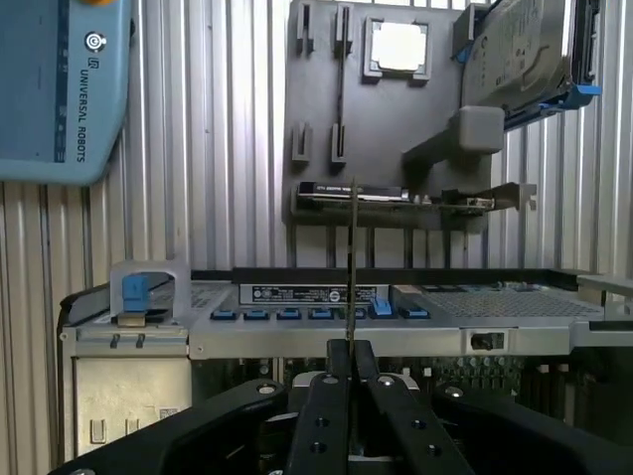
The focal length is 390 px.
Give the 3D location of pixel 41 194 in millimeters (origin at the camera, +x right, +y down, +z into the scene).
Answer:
(-266, -42, 374)

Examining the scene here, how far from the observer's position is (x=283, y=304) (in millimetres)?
374

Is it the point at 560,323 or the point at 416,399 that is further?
the point at 560,323

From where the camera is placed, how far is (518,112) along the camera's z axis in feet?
0.954

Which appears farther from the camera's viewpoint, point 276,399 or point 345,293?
point 345,293

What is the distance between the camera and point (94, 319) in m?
0.235

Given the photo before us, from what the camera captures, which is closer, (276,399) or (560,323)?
(276,399)

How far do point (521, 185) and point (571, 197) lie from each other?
7.18 inches

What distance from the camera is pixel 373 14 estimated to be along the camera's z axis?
37.9 centimetres

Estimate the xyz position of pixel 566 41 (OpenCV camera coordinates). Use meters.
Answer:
(0.156, -0.122, 0.243)

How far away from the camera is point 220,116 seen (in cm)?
38.1

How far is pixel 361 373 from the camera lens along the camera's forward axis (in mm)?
119

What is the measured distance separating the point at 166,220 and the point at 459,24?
33.7cm

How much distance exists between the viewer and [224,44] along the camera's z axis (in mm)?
381

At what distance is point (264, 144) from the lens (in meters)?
0.384

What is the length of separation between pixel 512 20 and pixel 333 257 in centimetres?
24.8

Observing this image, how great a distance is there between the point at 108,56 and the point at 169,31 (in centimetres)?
7.1
